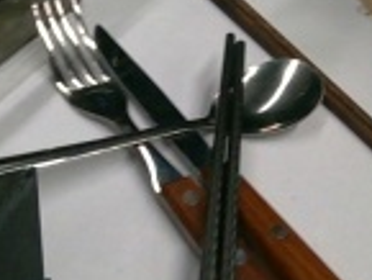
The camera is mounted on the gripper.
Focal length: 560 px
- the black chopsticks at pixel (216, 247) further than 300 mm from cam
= nope
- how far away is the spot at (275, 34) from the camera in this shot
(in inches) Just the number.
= 11.1
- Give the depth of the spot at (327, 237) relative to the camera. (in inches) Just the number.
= 7.8
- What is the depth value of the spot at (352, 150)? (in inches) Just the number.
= 9.2
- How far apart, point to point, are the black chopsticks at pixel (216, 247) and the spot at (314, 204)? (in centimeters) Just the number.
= 5.5
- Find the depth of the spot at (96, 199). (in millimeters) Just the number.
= 195
